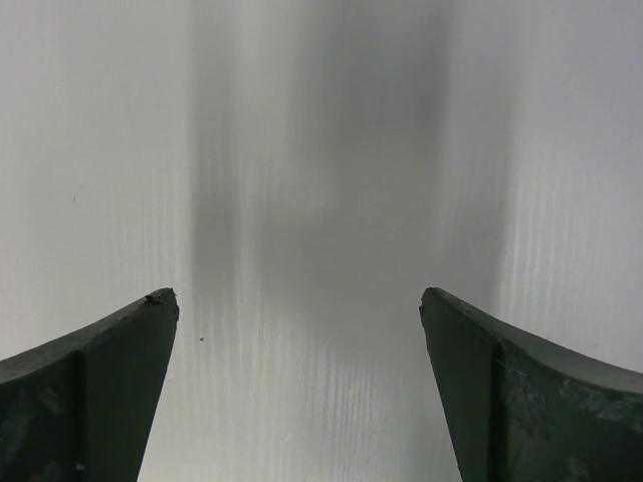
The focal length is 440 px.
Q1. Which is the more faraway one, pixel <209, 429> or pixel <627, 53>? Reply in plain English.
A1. That would be pixel <209, 429>.

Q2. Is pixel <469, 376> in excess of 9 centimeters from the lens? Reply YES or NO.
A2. YES

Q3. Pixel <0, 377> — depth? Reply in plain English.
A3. Depth: 7 centimeters.

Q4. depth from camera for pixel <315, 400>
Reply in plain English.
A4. 22 centimeters from the camera.

